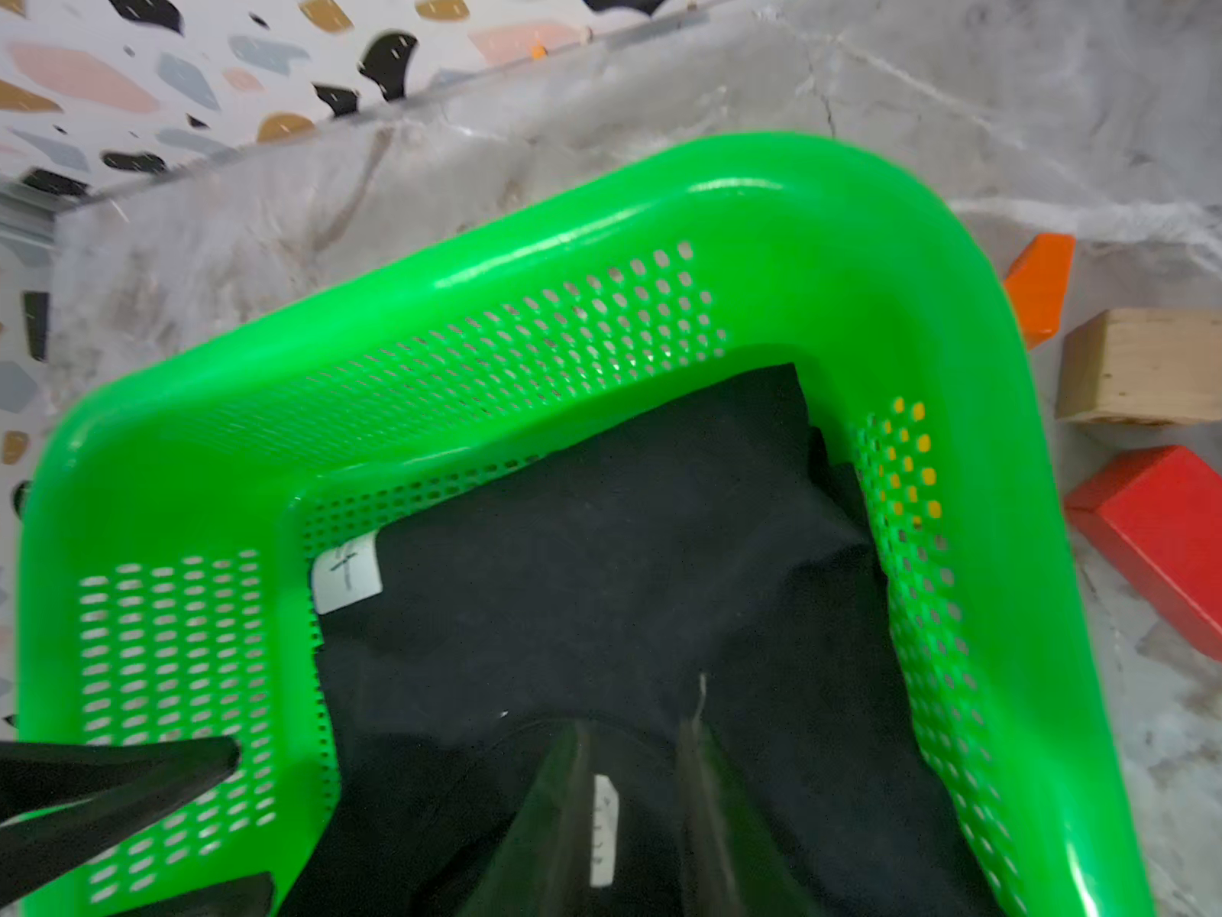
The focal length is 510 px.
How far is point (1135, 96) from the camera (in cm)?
17.8
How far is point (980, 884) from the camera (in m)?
0.12
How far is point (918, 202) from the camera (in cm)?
11.2
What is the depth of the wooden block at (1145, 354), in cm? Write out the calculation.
Real size ≈ 3.1 cm
Endpoints: (1144, 423), (1146, 309)
Size in the image = √((1146 - 1144)² + (423 - 309)²) = 114 px
Distance = focal length × real size / size in the image = 510 × 3.1 / 114 = 13.9 cm
